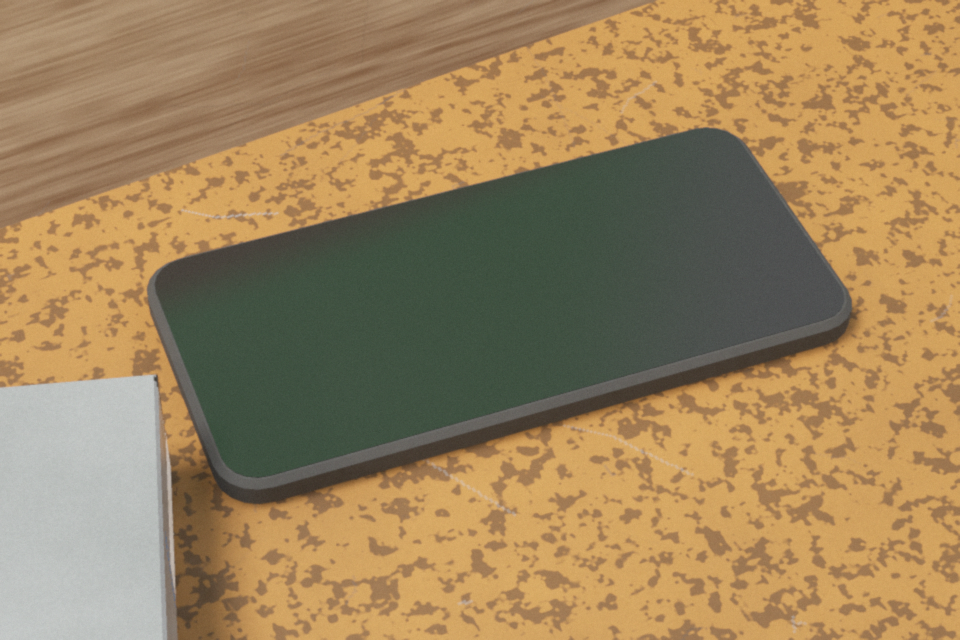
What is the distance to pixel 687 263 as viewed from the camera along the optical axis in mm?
518

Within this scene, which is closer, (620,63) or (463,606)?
(463,606)

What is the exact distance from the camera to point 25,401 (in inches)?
17.84

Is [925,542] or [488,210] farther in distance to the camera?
[488,210]

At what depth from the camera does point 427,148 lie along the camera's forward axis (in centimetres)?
55.7

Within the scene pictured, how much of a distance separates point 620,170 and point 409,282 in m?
0.064

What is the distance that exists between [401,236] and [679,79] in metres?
0.099

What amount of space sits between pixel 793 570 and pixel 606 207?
0.109 m

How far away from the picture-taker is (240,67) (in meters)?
0.698

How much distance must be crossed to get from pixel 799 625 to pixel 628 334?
8.2cm

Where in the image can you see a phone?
[488, 311]

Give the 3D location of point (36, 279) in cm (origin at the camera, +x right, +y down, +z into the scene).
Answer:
(-10.6, -1.0, 52.3)

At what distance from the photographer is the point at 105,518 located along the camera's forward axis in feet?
1.418

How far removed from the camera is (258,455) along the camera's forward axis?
1.560 ft

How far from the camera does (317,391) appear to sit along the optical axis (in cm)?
48.9

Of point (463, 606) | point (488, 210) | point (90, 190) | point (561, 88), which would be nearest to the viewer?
point (463, 606)

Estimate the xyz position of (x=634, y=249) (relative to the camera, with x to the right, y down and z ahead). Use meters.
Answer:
(0.037, -0.017, 0.521)

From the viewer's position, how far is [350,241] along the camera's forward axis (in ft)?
1.712
